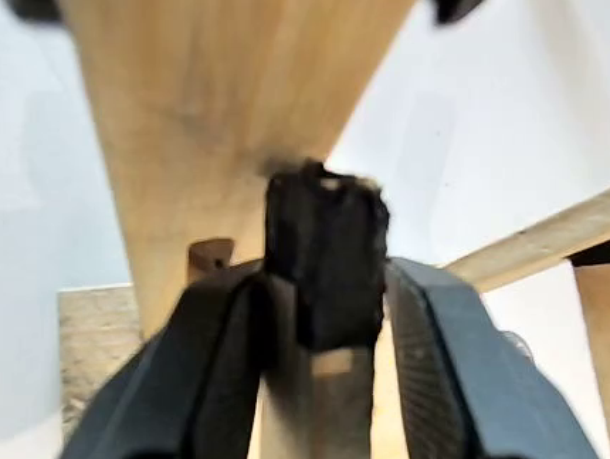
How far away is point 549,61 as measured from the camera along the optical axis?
432 mm

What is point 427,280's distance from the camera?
82 mm

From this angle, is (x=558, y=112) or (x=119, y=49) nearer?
(x=119, y=49)

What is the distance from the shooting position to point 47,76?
21.9 cm

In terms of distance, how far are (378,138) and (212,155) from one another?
242 mm

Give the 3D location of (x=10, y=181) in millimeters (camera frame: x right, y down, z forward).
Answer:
(-133, -21, 201)

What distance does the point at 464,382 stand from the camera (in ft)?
0.19

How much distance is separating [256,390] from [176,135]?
0.05 metres

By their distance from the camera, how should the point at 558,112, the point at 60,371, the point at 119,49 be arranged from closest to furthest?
the point at 119,49 < the point at 60,371 < the point at 558,112

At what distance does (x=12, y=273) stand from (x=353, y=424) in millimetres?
178

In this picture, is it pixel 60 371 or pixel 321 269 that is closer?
pixel 321 269

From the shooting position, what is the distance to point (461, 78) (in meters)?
0.36

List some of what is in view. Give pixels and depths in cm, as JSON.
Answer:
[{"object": "crossbar", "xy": [324, 259], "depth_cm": 7.6}]

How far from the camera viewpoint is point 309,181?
3.04 inches

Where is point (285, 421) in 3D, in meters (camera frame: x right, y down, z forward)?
(-0.004, 0.039, 0.086)

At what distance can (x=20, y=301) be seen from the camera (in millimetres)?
191

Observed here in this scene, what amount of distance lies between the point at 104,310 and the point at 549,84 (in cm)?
43.9

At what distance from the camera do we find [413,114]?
0.33 meters
